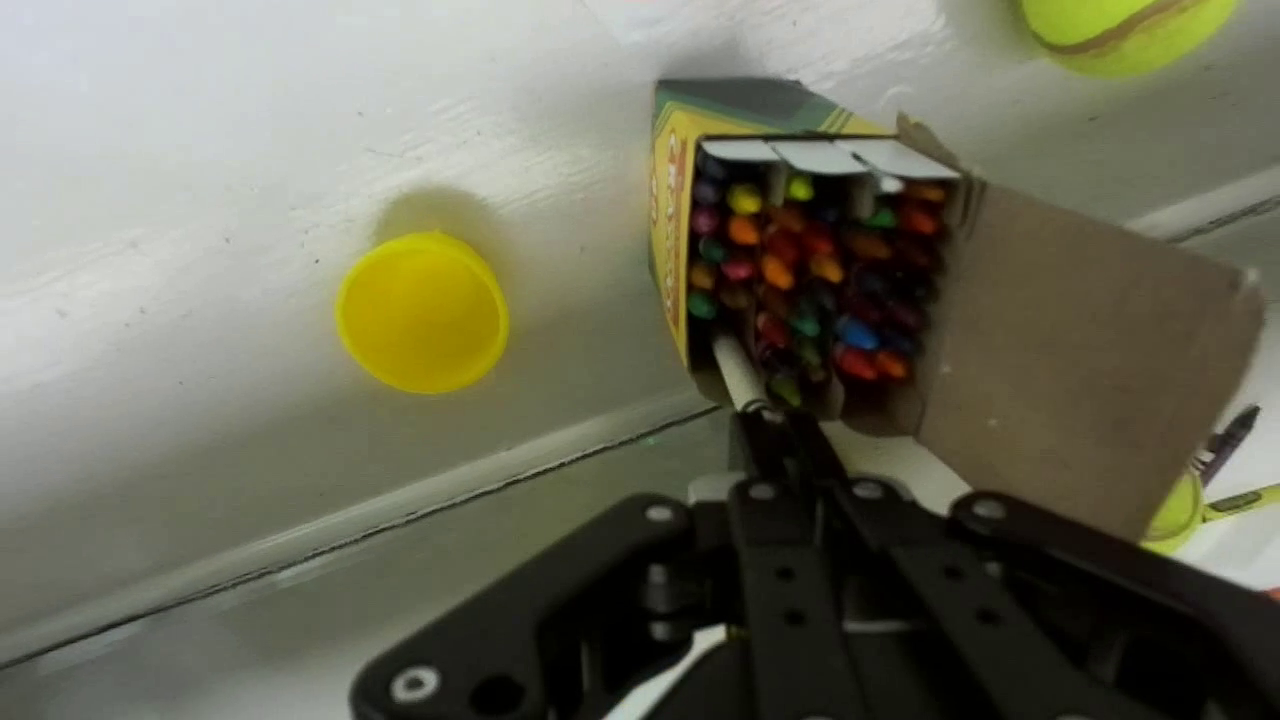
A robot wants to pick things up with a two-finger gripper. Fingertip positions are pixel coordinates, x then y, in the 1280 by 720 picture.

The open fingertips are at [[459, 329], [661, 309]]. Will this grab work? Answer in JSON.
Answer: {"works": false, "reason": "finger_hits_object"}

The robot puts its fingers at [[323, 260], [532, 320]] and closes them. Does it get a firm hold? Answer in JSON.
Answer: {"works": true}

